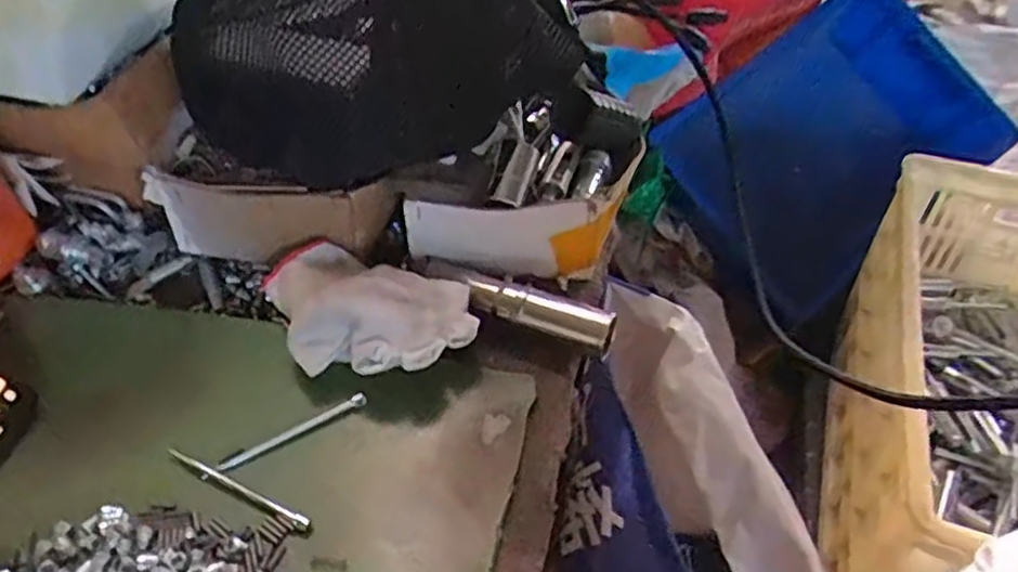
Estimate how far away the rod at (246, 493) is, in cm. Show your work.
Endpoints: (168, 448), (311, 531)
Actual span ~ 8.2 cm
Span in the image = sqrt((311 - 168)**2 + (531 - 448)**2) = 165 px
Focal length ~ 750 px
Distance from the camera = focal length * actual span / span in the image = 750 * 8.2 / 165 = 37.3 cm
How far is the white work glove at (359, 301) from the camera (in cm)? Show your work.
Endpoints: (265, 294), (469, 288)
Actual span ~ 11.6 cm
Span in the image = sqrt((469 - 265)**2 + (294 - 288)**2) = 204 px
Distance from the camera = focal length * actual span / span in the image = 750 * 11.6 / 204 = 42.6 cm
